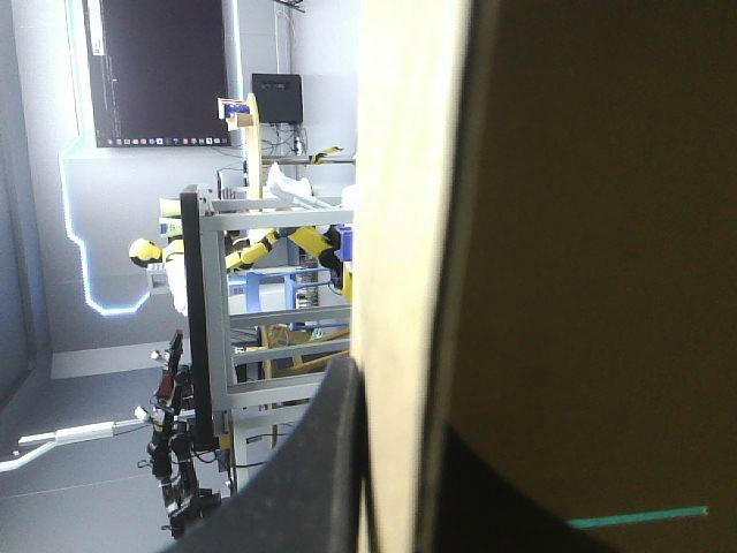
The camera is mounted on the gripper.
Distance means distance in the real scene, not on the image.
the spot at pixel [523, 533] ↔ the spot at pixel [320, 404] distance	4.2 cm
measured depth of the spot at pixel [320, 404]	9.4 cm
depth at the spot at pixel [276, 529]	6.2 cm
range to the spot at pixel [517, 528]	6.1 cm
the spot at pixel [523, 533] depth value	6.0 cm
